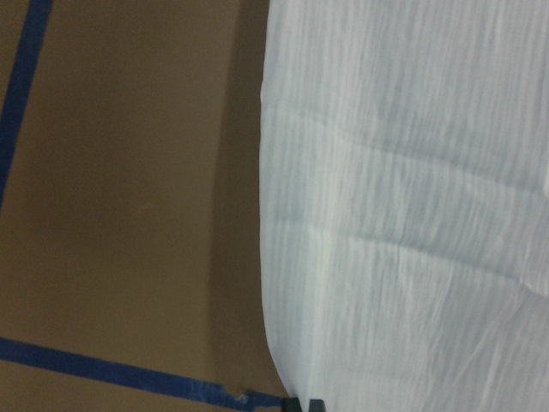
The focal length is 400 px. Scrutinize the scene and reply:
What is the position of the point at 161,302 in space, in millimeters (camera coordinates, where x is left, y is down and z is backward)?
(51, 42, -180)

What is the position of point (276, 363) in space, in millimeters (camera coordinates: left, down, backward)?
(-1, 71, -184)

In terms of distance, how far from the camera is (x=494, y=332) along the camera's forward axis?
0.622ft

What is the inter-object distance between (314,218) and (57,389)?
138mm

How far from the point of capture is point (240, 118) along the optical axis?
18.2 centimetres

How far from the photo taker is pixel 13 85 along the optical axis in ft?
0.578

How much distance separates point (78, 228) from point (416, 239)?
154mm

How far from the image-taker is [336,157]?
0.185 m

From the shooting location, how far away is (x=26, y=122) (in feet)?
0.579

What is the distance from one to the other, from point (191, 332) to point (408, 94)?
0.149 m

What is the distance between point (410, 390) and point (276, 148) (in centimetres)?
13.0

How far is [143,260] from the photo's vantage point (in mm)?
179

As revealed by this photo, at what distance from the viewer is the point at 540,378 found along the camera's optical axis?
191 millimetres

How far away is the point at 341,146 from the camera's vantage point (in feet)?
0.607

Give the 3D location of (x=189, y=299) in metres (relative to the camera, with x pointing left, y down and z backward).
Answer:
(0.039, 0.041, -0.180)

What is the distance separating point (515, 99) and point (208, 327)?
181mm

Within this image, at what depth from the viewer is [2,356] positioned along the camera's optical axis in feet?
0.577

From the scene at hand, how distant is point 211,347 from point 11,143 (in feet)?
0.417
